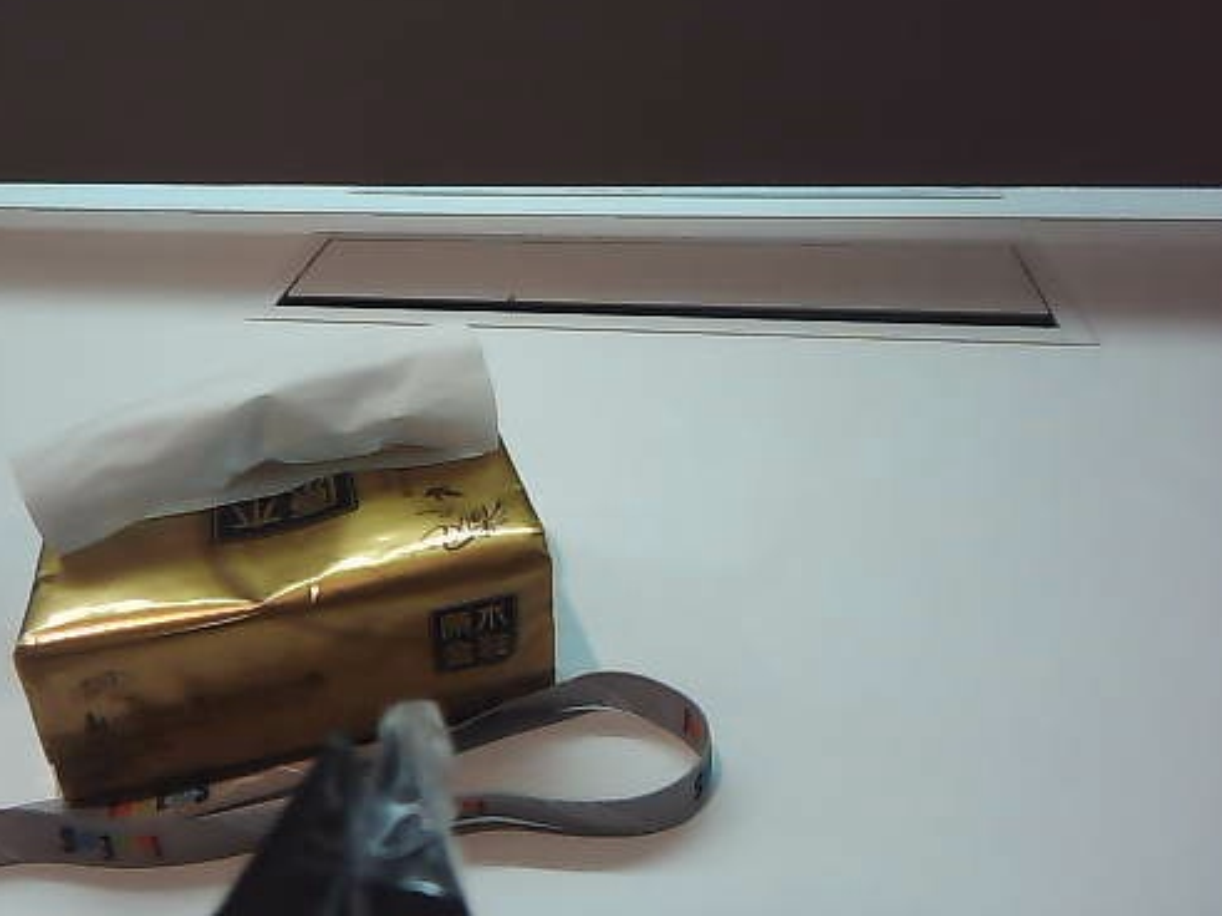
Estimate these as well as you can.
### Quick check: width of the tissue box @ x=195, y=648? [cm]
I'd put it at 6.7 cm.

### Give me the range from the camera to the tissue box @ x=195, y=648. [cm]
Roughly 28.0 cm from the viewpoint.

